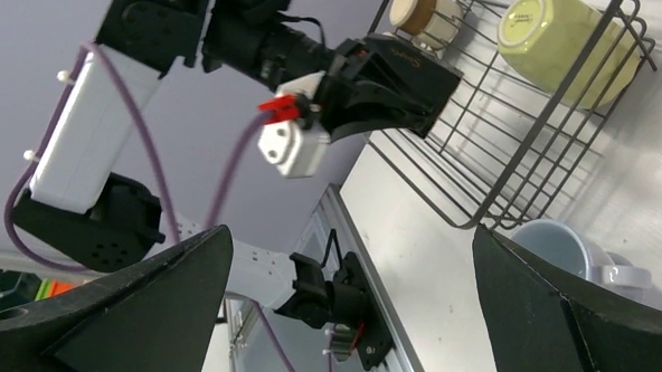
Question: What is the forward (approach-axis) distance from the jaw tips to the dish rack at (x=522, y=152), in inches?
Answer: roughly 6.9 in

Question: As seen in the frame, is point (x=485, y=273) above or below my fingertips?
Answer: below

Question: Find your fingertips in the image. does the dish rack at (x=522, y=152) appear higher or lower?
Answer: higher

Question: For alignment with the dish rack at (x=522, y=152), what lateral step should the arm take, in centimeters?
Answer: right 13.5 cm

